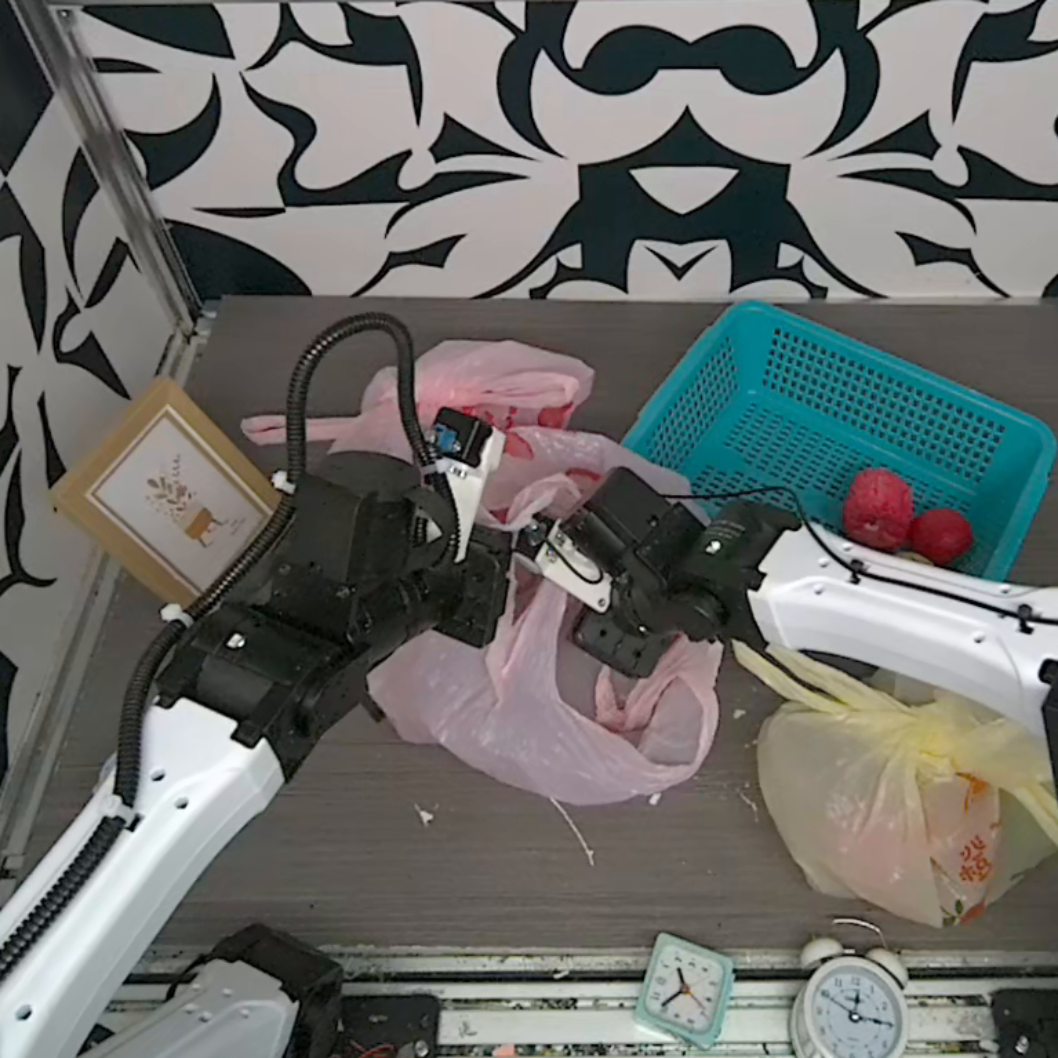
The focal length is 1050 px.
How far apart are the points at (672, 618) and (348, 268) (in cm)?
76.6
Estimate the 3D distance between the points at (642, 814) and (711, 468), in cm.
35.6
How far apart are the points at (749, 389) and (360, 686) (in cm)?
65.4
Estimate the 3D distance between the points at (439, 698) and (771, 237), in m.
0.669
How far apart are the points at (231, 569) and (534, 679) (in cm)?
30.0
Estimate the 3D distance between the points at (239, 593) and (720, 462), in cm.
60.7
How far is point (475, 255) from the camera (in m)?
1.216
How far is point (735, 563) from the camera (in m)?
0.621
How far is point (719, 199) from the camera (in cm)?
115.3
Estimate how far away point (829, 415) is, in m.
1.111
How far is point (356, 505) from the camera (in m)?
0.547
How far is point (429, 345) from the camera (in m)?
1.005
